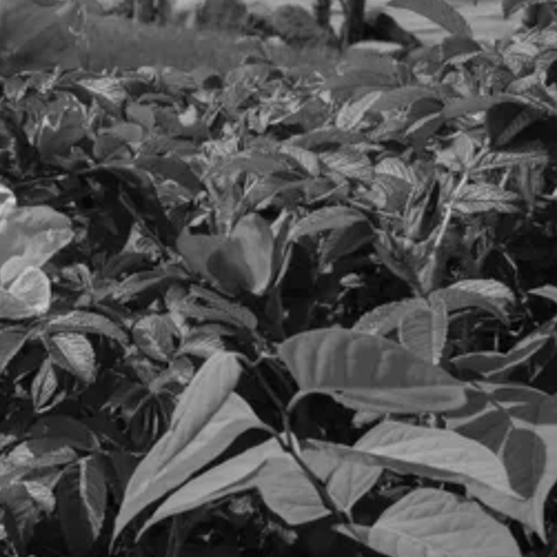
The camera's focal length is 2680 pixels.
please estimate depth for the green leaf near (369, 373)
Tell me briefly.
113.3 cm, roughly.

